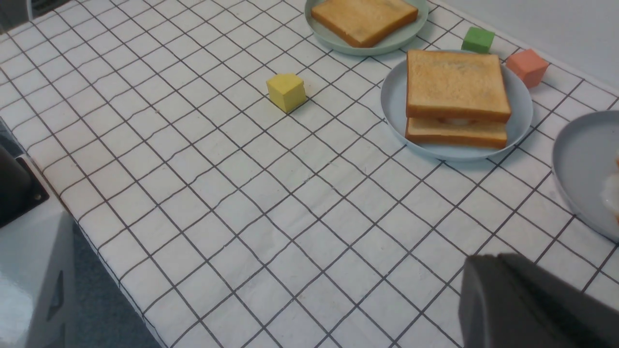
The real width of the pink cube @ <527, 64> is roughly 47 millimetres.
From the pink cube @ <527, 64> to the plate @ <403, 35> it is 181 millimetres.
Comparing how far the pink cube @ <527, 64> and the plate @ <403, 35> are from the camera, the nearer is the pink cube.
